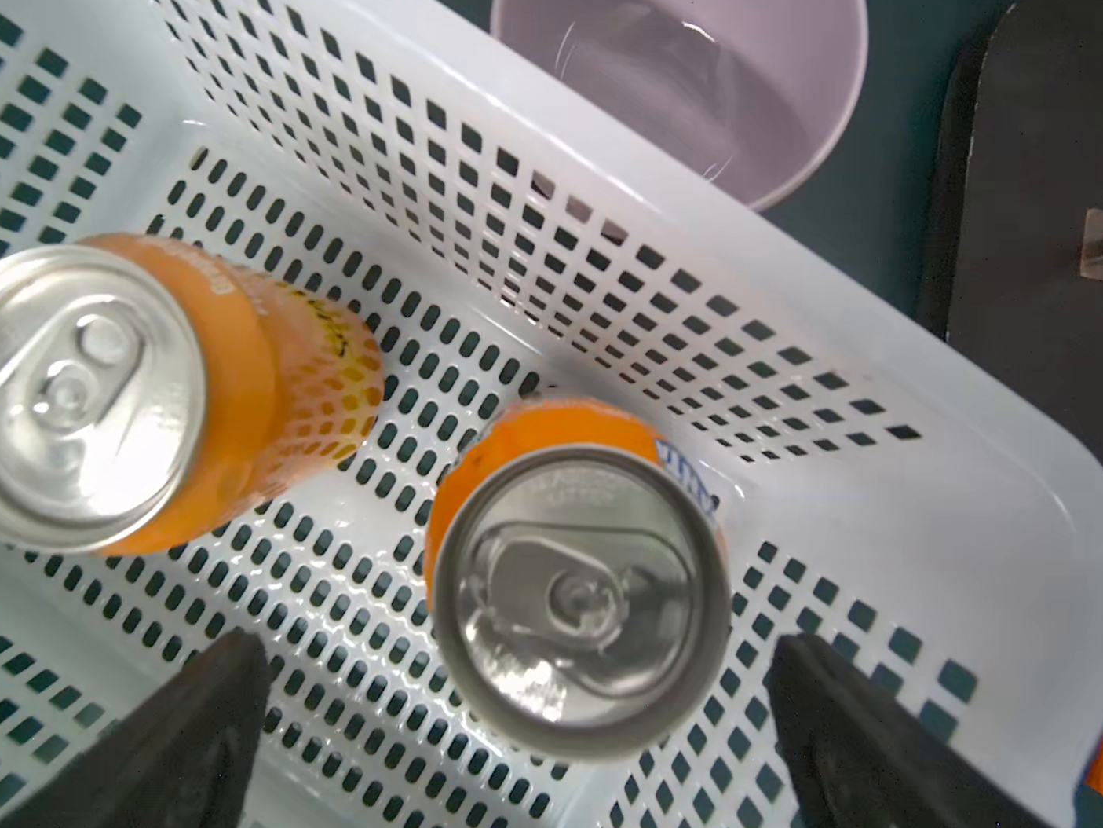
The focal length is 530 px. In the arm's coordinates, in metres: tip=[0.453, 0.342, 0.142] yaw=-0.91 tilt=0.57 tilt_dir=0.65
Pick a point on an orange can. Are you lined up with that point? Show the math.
Orange can: pixel (144, 384)
Where the gripper would land: (509, 666)
Gap right in the image ≈ -0.071 m
Gap up in the image ≈ 0.047 m
Image right, in the arm's axes = (cos(yaw), sin(yaw)) = (cos(-0.91), sin(-0.91)) = (0.614, -0.790)
Image up, in the arm's axes = (-sin(yaw), cos(yaw)) = (0.790, 0.614)
Move = gap right · image right + gap up · image up = -0.071 · (0.614, -0.790) + 0.047 · (0.790, 0.614) = (-0.006, 0.085) m
Goal = tip + move = (0.453, 0.342) + (-0.006, 0.085) = (0.447, 0.427) m
Length of the move = √((-0.006)² + 0.085²) = 0.085 m
Lined up (within 0.02 m)? 0.085 ≥ 0.02, so no
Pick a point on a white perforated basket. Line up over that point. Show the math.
White perforated basket: pixel (18, 76)
Where the gripper would land: (509, 666)
Gap right in the image ≈ -0.150 m
Gap up in the image ≈ 0.137 m
Image right, in the arm's axes = (cos(yaw), sin(yaw)) = (cos(-0.91), sin(-0.91)) = (0.614, -0.790)
Image up, in the arm's axes = (-sin(yaw), cos(yaw)) = (0.790, 0.614)
Move = gap right · image right + gap up · image up = -0.150 · (0.614, -0.790) + 0.137 · (0.790, 0.614) = (0.016, 0.203) m
Goal = tip + move = (0.453, 0.342) + (0.016, 0.203) = (0.469, 0.545) m
Length of the move = √(0.016² + 0.203²) = 0.204 m
Lined up already (within 0.02 m)? 0.204 ≥ 0.02, so no
